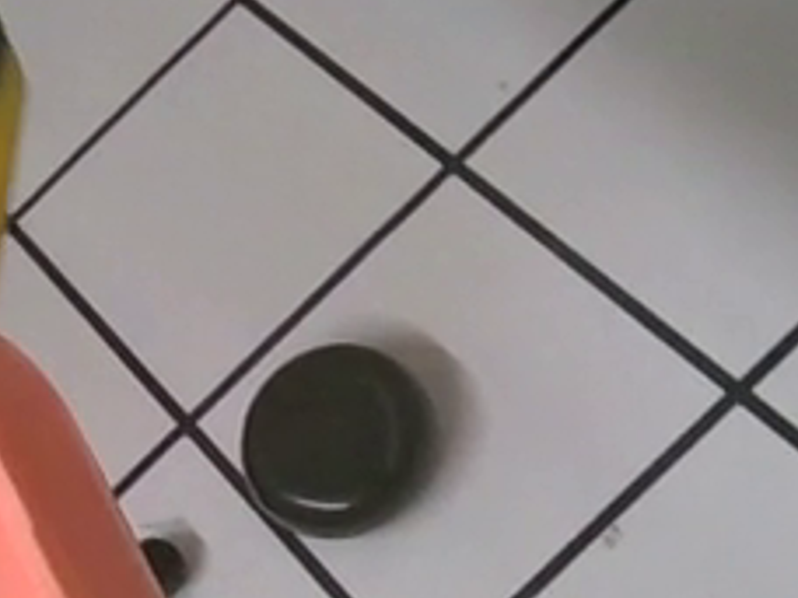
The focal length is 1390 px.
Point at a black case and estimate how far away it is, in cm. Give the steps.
Location: (341, 435)
Edge pixels: (243, 440), (435, 440)
Apparent span = 435 - 243 = 192 px
Real span ≈ 4.8 cm
Depth = focal length · real span / apparent span = 1390 · 4.8 / 192 = 34.8 cm
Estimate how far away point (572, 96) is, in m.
0.365
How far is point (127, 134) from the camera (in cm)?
42.4
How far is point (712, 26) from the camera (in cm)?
35.5
